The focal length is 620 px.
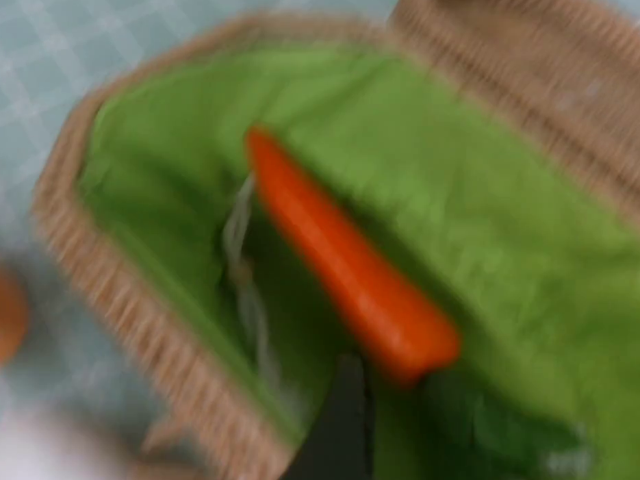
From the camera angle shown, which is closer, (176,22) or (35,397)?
(35,397)

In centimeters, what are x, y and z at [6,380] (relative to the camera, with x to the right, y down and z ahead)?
(-16.0, 7.2, 31.4)

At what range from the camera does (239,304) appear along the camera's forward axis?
0.958ft

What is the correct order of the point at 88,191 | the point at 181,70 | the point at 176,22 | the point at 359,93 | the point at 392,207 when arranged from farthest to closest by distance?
the point at 176,22 → the point at 392,207 → the point at 359,93 → the point at 181,70 → the point at 88,191

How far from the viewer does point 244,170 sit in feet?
1.026

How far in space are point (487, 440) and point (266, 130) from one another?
0.567ft

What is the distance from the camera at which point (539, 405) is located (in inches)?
11.11

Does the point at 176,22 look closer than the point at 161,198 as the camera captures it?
No

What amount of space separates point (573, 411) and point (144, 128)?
0.224m

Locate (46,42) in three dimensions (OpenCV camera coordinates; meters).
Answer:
(-0.191, -0.138, 0.434)

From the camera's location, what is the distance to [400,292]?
275 mm

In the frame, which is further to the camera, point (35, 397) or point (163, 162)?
point (35, 397)

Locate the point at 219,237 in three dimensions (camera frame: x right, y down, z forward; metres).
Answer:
(-0.050, -0.001, 0.309)

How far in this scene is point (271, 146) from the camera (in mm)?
305

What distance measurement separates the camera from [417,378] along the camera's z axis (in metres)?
0.273

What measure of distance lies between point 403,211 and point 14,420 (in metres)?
0.219

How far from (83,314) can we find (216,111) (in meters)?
0.135

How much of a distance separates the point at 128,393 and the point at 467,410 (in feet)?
0.545

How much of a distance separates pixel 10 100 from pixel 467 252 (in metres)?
0.309

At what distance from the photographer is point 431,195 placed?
1.000 ft

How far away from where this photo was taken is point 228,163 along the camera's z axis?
1.003ft

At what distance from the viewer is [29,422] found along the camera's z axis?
0.885 ft

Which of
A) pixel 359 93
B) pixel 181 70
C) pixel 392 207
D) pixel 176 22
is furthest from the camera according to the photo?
pixel 176 22
